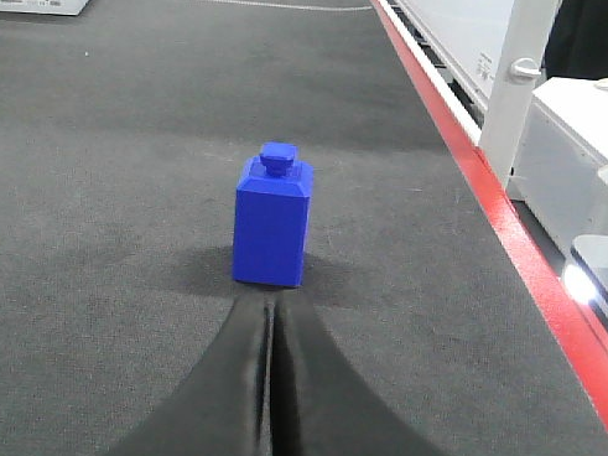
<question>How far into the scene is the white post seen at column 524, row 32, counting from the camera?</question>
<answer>59.1 cm.</answer>
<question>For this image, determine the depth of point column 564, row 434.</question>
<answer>32.9 cm.</answer>
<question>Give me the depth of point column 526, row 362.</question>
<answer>37.1 cm.</answer>
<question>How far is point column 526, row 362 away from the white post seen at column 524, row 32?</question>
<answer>35.4 cm.</answer>
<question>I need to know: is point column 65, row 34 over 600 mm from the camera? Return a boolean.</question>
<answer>True</answer>
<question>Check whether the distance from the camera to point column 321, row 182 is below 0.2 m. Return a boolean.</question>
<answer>False</answer>
